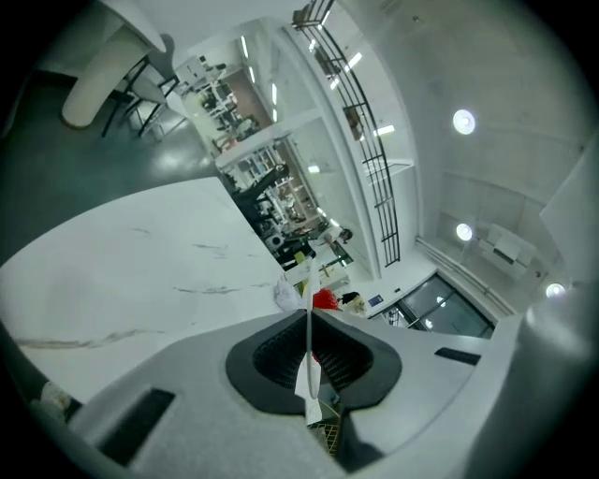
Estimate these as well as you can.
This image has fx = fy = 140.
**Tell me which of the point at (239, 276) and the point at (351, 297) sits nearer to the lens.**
point at (239, 276)

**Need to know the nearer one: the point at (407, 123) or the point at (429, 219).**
point at (407, 123)

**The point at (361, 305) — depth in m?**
4.43

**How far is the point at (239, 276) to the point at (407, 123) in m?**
5.38

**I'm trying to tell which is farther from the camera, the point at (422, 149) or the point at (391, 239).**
point at (391, 239)

